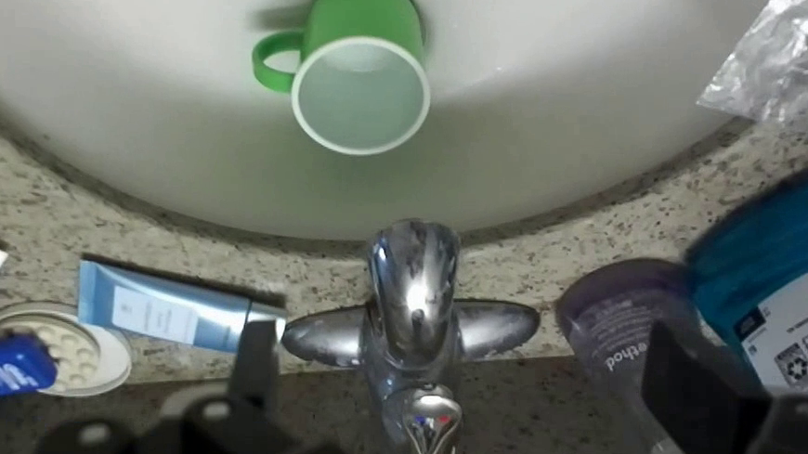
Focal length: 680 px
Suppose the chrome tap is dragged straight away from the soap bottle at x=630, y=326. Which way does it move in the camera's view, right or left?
Left.

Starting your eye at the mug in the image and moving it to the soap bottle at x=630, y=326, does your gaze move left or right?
Right.

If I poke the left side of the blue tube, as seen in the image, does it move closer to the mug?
Yes.

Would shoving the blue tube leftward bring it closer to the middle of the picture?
No.

